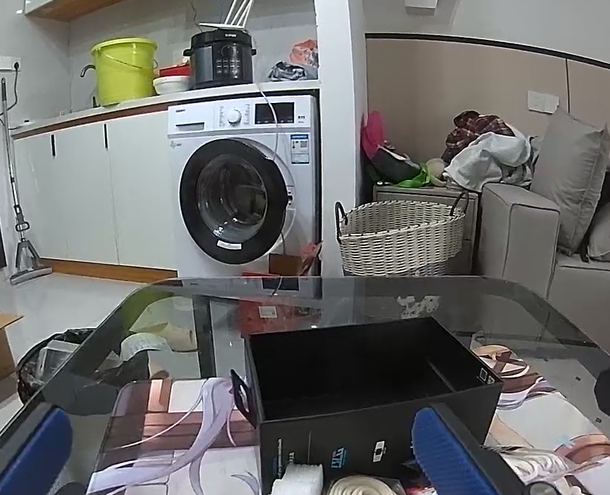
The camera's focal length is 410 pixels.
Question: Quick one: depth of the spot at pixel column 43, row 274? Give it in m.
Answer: 2.022 metres

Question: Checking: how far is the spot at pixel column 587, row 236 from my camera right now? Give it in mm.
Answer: 1212 millimetres

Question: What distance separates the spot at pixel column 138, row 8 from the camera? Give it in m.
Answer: 2.046 metres

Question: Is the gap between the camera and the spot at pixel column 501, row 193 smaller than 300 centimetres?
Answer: yep

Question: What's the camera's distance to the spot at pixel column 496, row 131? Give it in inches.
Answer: 62.9 inches

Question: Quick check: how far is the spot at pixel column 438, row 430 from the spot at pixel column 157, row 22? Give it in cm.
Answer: 255.6 centimetres

